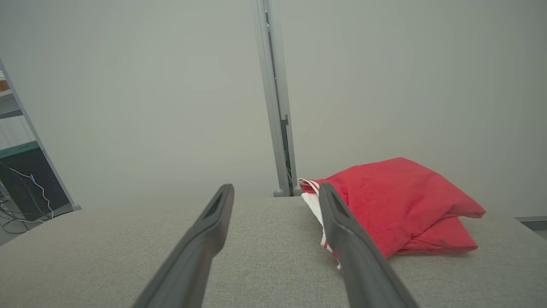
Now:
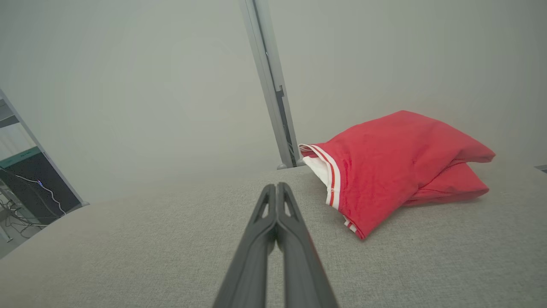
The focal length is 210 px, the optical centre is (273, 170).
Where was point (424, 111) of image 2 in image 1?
[421, 153]
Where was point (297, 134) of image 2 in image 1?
[296, 162]
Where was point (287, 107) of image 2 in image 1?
[290, 134]
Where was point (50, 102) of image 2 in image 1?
[58, 102]
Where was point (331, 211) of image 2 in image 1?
[324, 250]
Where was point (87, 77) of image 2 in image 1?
[99, 83]
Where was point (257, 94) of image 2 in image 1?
[263, 119]
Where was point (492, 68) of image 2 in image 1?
[487, 120]
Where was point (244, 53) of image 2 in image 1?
[254, 80]
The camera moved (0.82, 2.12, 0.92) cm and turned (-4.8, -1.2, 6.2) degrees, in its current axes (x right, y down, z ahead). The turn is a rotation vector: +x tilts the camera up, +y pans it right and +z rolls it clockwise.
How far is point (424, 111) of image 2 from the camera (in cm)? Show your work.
Match in image 1: (421, 153)
Lens distortion: small
Corrected for the turn = (421, 153) rotated by (4.8, 1.2, -6.2) degrees = (426, 118)
Parallax in y = 118 − 111 = 7 px, too small to triangulate
Depth ≈ 62.3 cm
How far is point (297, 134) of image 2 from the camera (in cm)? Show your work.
Match in image 1: (296, 162)
Lens distortion: small
Corrected for the turn = (296, 162) rotated by (4.8, 1.2, -6.2) degrees = (299, 142)
Parallax in y = 142 − 134 = 8 px, too small to triangulate
Depth ≈ 71.8 cm
